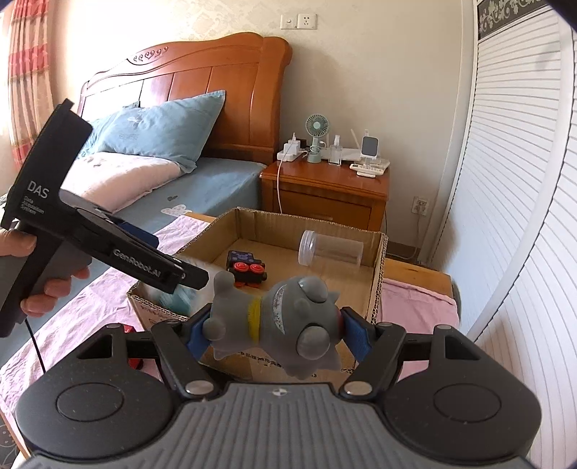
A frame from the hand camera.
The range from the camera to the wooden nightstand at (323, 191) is thirty-six inches.
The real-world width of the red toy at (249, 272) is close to two inches.
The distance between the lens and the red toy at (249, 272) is fourteen inches.
